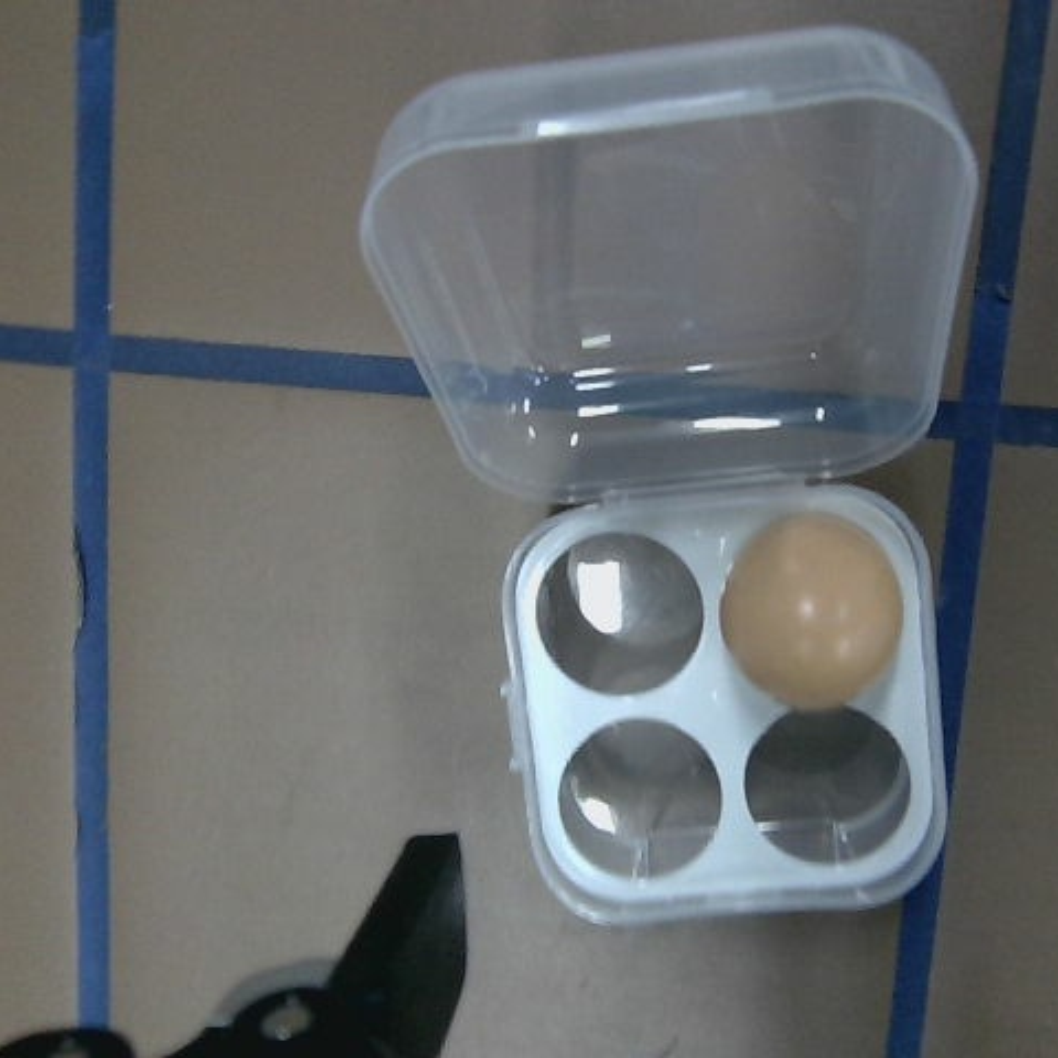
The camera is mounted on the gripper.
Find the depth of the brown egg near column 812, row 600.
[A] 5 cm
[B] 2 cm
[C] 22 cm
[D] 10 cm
C
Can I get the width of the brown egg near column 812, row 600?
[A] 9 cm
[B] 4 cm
B
